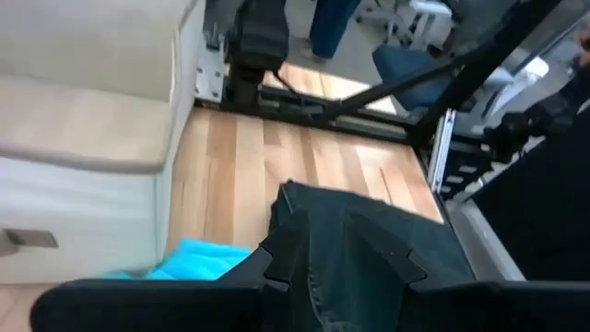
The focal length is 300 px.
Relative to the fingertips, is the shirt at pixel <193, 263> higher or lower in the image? In the image, the shirt at pixel <193, 263> appears lower than the fingertips.
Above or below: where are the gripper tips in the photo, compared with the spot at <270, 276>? In the photo, the gripper tips are above the spot at <270, 276>.
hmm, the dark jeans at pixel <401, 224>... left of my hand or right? Confirmed: right.
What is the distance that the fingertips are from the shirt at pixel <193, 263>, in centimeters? roughly 21.4cm
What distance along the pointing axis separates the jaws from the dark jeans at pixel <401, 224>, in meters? Around 0.258m to go.
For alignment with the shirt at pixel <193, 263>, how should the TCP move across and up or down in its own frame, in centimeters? It's 10.9cm to the left and 12.4cm down.
